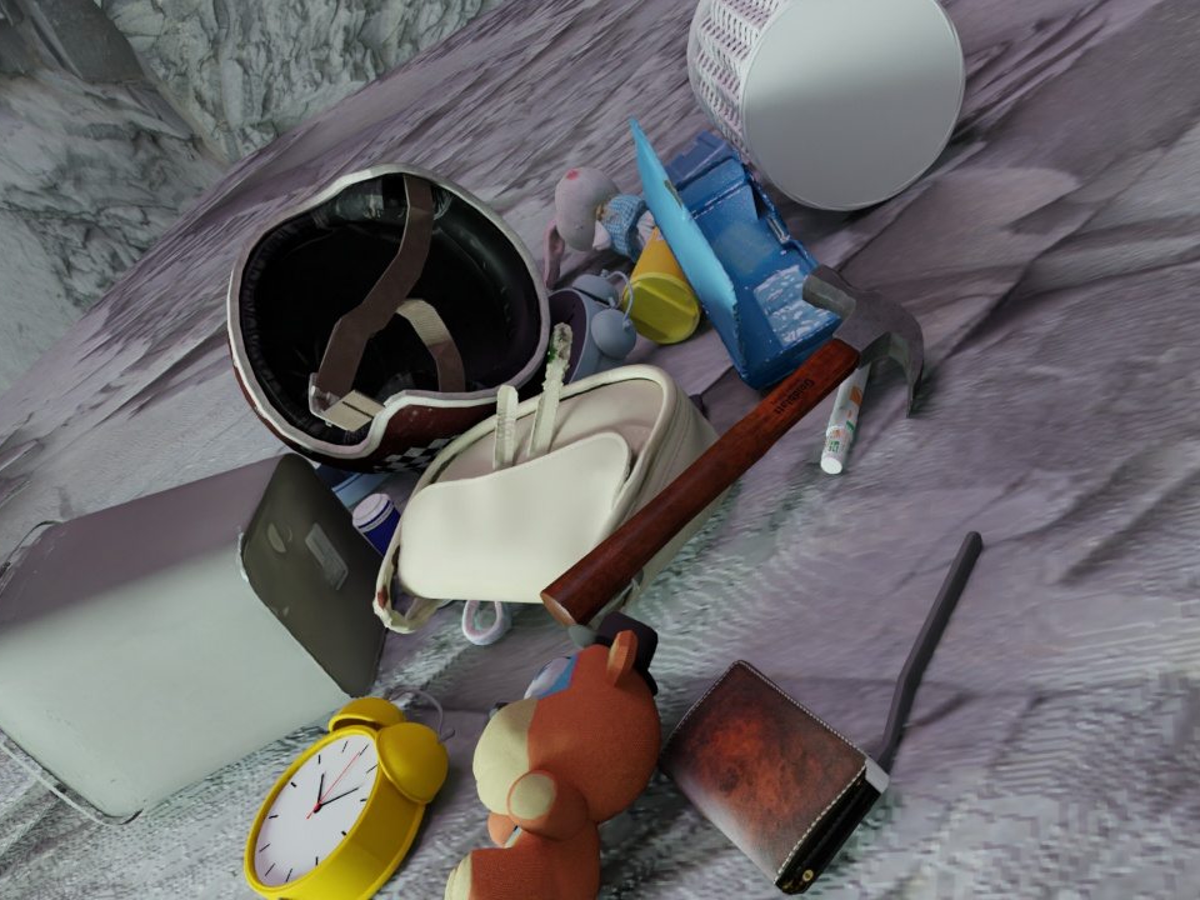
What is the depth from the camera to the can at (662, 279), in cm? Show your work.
Edges: (644, 246), (693, 334)
Real span across the view ≈ 8.5 cm
Span in pixels = √((693 - 644)² + (334 - 246)²) = 101 px
Focal length ≈ 1150 px
Distance = focal length × real span / span in pixels = 1150 × 8.5 / 101 = 96.8 cm
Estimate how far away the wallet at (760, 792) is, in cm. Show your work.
Edges: (684, 716), (846, 841)
Real span across the view ≈ 9.7 cm
Span in pixels = √((846 - 684)² + (841 - 716)²) = 205 px
Distance = focal length × real span / span in pixels = 1150 × 9.7 / 205 = 54.4 cm
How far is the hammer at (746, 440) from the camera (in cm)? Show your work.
Edges: (867, 290), (579, 628)
Real span across the view ≈ 26.6 cm
Span in pixels = √((867 - 579)² + (628 - 290)²) = 444 px
Distance = focal length × real span / span in pixels = 1150 × 26.6 / 444 = 68.9 cm
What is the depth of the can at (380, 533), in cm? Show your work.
Edges: (359, 501), (407, 600)
Real span across the view ≈ 8.0 cm
Span in pixels = √((407 - 359)² + (600 - 501)²) = 110 px
Distance = focal length × real span / span in pixels = 1150 × 8.0 / 110 = 83.6 cm
